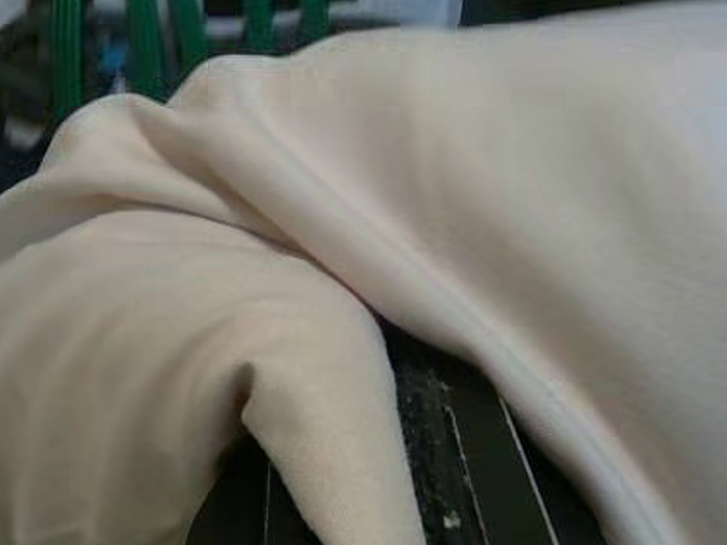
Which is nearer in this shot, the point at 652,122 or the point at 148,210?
the point at 652,122

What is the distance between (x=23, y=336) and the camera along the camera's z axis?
10.6cm

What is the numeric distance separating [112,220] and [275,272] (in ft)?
0.142

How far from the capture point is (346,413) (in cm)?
6.3

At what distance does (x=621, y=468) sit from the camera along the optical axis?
6.8 centimetres

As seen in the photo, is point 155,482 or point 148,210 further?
point 148,210

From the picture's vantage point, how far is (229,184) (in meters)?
0.109

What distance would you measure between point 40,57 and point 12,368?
298 mm

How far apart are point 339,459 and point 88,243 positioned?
0.229ft

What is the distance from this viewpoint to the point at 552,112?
9.5cm

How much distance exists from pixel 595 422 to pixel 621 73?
0.049 meters

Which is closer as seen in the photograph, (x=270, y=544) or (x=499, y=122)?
(x=270, y=544)

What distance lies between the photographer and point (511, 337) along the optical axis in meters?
0.079

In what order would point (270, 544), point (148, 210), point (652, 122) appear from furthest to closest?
point (148, 210)
point (652, 122)
point (270, 544)

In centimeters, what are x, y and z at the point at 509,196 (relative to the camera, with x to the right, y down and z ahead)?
(1.8, -0.9, 8.7)

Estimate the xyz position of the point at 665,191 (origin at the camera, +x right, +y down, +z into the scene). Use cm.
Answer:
(3.4, -0.9, 8.1)

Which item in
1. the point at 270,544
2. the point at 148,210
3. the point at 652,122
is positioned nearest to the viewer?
the point at 270,544

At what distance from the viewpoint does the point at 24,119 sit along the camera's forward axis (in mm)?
366

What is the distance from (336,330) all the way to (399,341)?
1.3cm

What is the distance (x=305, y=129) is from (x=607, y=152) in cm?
4.6

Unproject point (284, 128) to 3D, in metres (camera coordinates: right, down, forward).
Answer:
(-0.013, -0.023, 0.112)

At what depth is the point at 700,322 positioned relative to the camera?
71mm

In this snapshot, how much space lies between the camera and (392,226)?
3.69 inches
